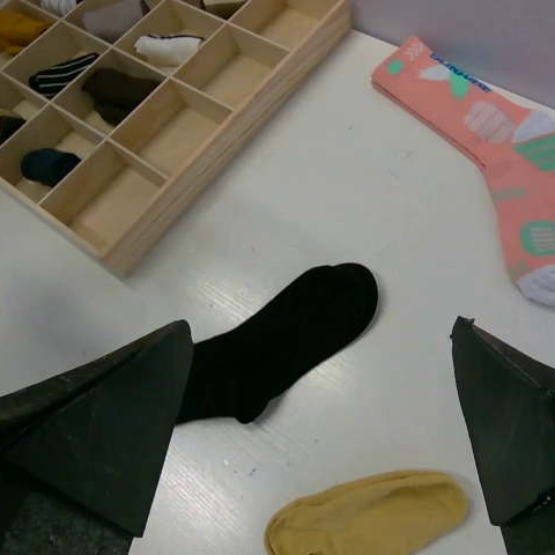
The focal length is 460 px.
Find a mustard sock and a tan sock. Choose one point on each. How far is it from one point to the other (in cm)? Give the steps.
Mustard sock: at (16, 29), depth ≈ 62.6 cm
Tan sock: at (391, 513), depth ≈ 37.1 cm
Offset in the image plane ≈ 72.7 cm
Depth offset = 62.6 − 37.1 = 25.5 cm
Distance = √(offset in the image plane² + depth offset²) = √(72.7² + 25.5²) = 77.0 cm
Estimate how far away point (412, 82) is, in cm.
55.4
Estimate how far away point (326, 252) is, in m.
0.491
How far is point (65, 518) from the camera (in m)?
0.082
